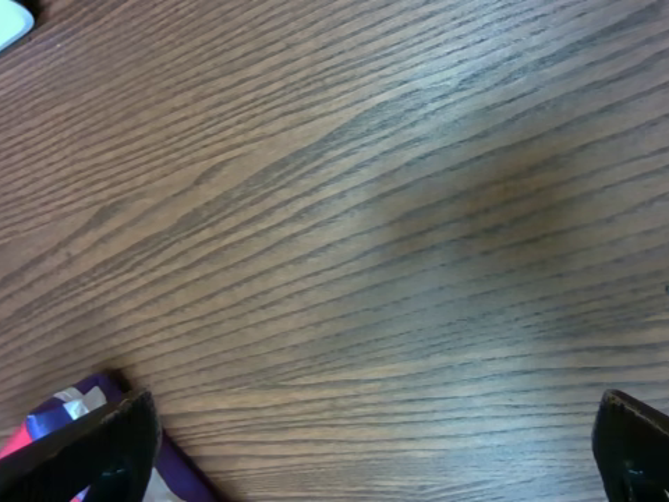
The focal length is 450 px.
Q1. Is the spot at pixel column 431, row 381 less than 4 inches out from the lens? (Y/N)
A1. N

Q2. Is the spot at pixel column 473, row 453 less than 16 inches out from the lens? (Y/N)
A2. Y

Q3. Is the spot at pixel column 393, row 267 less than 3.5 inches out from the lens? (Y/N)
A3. N

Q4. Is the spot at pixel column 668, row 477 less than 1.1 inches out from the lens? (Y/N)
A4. N

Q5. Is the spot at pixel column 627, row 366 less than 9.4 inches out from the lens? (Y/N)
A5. Y

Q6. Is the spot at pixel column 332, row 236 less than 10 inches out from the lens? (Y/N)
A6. Y

